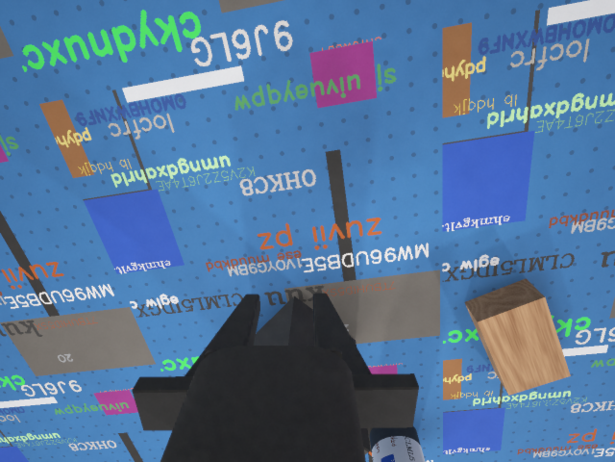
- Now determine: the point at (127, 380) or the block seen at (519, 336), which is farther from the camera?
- The point at (127, 380).
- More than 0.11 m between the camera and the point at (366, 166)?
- Yes.
